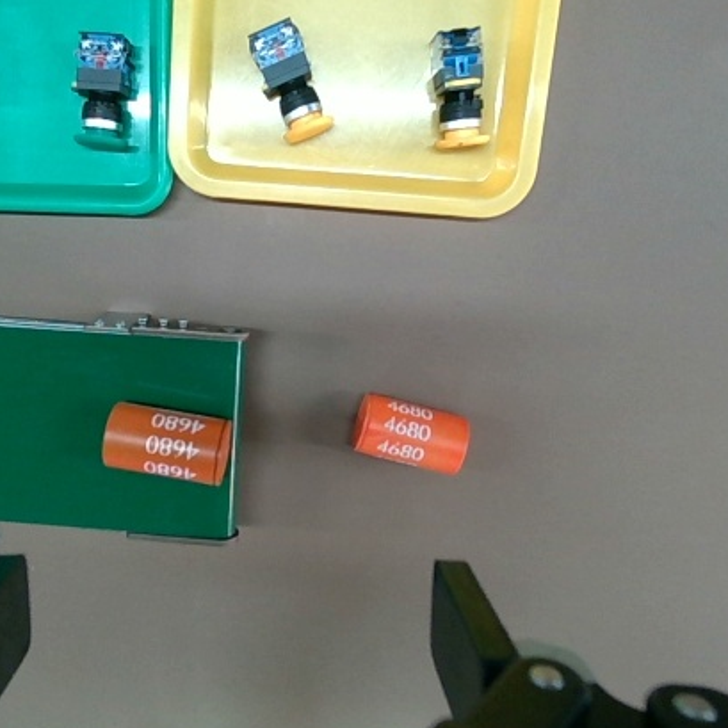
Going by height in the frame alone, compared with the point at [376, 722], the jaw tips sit higher.
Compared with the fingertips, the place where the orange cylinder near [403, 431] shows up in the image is higher.
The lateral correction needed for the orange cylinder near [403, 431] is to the right.
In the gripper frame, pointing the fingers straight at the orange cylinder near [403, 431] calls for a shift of 104 mm right and 59 mm down.
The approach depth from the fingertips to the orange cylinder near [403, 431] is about 347 mm.
